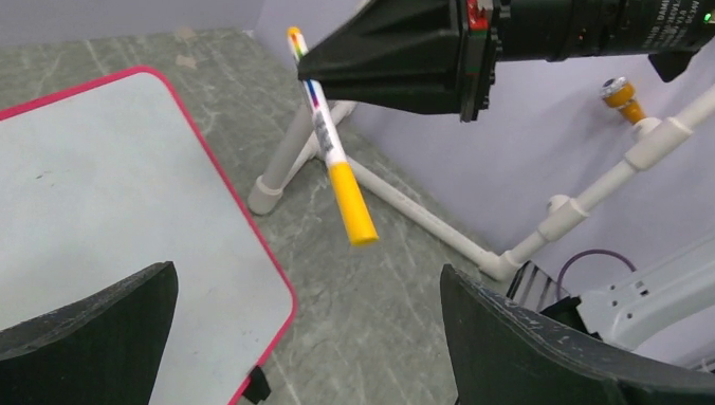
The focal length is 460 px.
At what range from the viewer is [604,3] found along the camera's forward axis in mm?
229

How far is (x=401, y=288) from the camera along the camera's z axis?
625 mm

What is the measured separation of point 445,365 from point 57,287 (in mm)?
445

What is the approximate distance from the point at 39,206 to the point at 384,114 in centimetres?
66.6

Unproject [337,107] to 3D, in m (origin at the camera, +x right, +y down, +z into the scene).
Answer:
(-0.037, -0.172, 0.835)

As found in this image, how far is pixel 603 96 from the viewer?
2.187 feet

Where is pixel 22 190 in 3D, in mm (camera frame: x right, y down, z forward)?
(-216, -8, 278)

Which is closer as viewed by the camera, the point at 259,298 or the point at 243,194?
the point at 259,298

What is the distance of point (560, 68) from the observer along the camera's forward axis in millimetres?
713

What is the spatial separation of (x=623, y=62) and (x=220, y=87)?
1.967 feet

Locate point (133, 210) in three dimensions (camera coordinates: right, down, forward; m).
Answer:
(-0.174, 0.006, 0.342)

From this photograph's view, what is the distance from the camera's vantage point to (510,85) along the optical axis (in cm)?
75.4

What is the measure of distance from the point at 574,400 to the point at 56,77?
0.676 metres

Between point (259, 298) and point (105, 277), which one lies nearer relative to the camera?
point (105, 277)

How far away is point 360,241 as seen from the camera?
7.47 inches

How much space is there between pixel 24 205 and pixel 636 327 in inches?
21.52

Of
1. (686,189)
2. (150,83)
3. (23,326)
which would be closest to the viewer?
(23,326)

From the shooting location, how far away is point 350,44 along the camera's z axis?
0.776ft

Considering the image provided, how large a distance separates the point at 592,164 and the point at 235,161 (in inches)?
21.54

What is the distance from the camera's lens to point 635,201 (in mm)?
733

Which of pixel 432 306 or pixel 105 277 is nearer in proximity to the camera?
pixel 105 277

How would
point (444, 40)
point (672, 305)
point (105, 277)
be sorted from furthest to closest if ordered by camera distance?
point (672, 305) → point (105, 277) → point (444, 40)

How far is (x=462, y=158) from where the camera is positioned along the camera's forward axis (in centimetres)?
83.2
